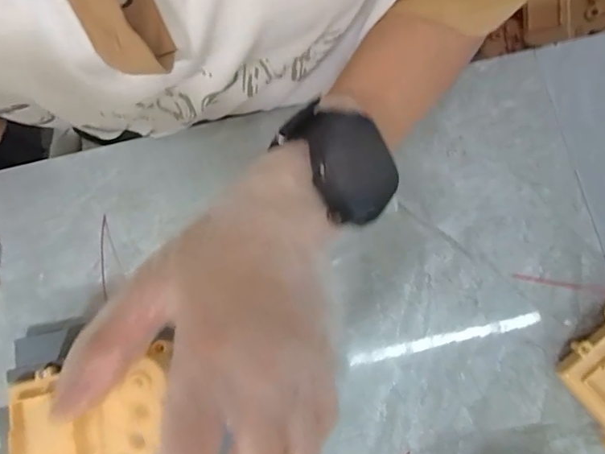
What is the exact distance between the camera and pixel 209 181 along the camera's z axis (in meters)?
0.33

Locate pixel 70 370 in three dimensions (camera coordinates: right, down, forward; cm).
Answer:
(-8.6, 5.4, 18.2)

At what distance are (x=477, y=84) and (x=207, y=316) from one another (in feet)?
0.84

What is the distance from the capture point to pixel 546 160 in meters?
0.30

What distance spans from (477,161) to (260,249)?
0.19m

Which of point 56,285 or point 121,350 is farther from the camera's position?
point 56,285

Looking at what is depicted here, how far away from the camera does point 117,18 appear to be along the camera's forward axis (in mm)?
167

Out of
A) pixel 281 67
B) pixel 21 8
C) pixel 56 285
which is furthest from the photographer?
pixel 56 285

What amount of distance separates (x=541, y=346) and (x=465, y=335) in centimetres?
4.8

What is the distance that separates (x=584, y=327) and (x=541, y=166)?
0.361ft

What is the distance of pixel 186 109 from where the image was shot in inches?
10.37

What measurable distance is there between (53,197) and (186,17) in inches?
8.52

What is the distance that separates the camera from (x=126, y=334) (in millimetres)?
183

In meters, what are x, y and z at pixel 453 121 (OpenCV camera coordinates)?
(0.108, -0.075, 0.314)

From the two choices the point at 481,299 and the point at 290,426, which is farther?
the point at 481,299

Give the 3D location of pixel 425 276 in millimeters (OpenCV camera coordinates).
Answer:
(83, 33, 300)

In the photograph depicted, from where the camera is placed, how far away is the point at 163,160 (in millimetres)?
339

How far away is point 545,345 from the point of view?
0.28 metres

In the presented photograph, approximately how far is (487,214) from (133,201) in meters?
0.25

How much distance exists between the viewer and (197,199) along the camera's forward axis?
32.8 centimetres

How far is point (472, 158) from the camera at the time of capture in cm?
30.8

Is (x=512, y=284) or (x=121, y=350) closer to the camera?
(x=121, y=350)

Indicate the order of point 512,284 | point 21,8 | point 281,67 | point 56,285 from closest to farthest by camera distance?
point 21,8 → point 281,67 → point 512,284 → point 56,285
